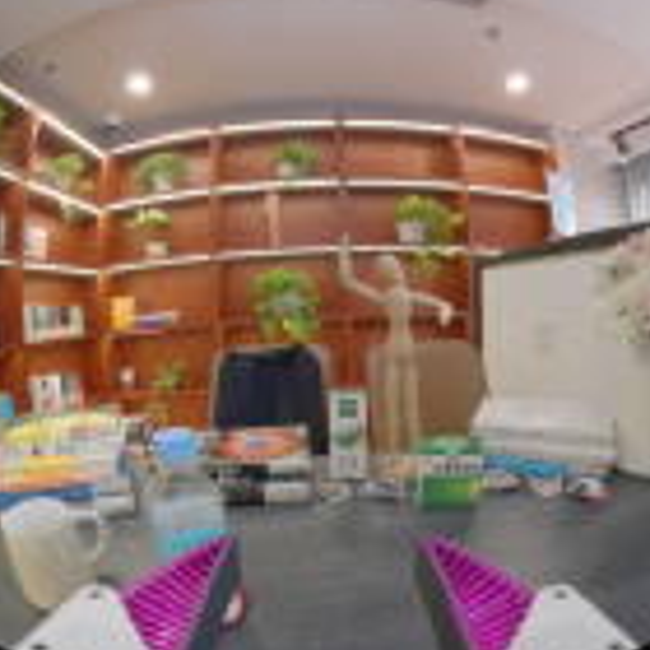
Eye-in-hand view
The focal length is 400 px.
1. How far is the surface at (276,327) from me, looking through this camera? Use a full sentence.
Looking through the camera, the surface at (276,327) is about 2.36 m away.
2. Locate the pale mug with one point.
(48,550)
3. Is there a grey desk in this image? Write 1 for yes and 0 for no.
1
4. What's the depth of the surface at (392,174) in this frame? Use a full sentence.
Seen from the camera, the surface at (392,174) lies at a depth of 2.57 m.
